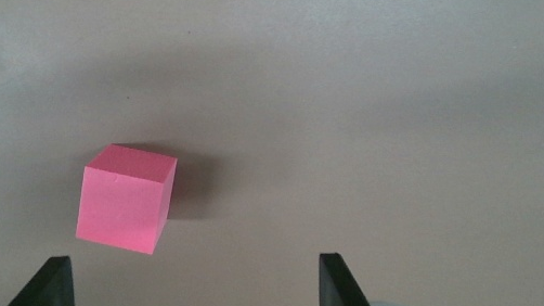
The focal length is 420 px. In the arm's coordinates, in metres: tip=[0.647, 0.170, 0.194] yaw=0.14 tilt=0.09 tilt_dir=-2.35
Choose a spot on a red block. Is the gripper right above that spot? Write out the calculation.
Red block: at (125, 199)
Where the gripper would land: (227, 136)
Gap right in the picture ≈ -0.073 m
Gap up in the picture ≈ -0.033 m
Picture right, in the arm's axes = (cos(yaw), sin(yaw)) = (cos(0.14), sin(0.14)) = (0.990, 0.140)
Picture up, in the arm's axes = (-sin(yaw), cos(yaw)) = (-0.140, 0.990)
Move = gap right × picture right + gap up × picture up = -0.073 × (0.990, 0.140) + (-0.033) × (-0.140, 0.990) = (-0.068, -0.043) m
Goal = tip + move = (0.647, 0.170) + (-0.068, -0.043) = (0.579, 0.127) m
Distance to move = √((-0.068)² + (-0.043)²) = 0.080 m
Lined up (within 0.02 m)? 0.080 ≥ 0.02, so no
